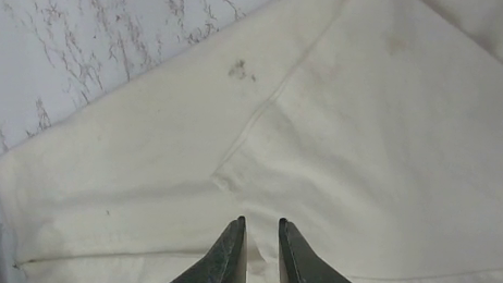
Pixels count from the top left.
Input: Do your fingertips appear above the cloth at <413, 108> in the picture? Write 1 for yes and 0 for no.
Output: 0
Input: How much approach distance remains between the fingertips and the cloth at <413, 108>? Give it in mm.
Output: 108 mm
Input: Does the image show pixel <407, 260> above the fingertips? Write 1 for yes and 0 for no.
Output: 0
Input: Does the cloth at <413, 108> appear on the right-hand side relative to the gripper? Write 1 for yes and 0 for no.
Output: 1
